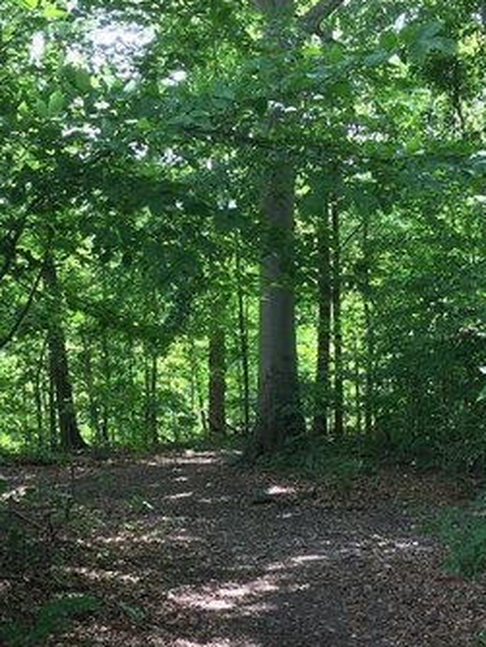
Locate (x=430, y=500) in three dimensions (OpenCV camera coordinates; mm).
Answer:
(2145, 2034, 10074)

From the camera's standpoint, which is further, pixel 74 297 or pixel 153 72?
pixel 74 297

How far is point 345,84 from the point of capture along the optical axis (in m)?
3.82

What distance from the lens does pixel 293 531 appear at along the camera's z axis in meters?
9.06

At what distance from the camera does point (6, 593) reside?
610 cm

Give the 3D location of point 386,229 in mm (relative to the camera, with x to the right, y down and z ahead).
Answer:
(2311, -1510, 14495)

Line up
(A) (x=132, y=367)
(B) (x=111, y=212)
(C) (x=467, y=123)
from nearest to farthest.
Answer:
1. (B) (x=111, y=212)
2. (C) (x=467, y=123)
3. (A) (x=132, y=367)

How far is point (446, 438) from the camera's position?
11384mm

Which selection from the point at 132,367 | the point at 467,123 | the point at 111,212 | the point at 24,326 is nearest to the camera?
the point at 111,212

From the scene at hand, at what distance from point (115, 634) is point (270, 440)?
25.4 ft

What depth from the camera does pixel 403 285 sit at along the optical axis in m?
10.1

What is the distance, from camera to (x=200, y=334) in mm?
17203

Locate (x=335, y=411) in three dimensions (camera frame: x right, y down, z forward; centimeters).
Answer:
(151, 145, 1436)

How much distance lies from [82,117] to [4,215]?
46.1 inches

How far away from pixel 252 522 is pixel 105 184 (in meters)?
6.09

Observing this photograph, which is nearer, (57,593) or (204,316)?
(57,593)

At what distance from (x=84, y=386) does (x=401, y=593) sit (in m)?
13.1

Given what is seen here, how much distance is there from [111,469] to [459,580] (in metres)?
8.14

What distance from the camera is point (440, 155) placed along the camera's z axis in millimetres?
4105

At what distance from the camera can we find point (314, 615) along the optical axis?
619 centimetres

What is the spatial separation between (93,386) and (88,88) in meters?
14.7

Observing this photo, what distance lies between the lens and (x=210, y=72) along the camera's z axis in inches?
235
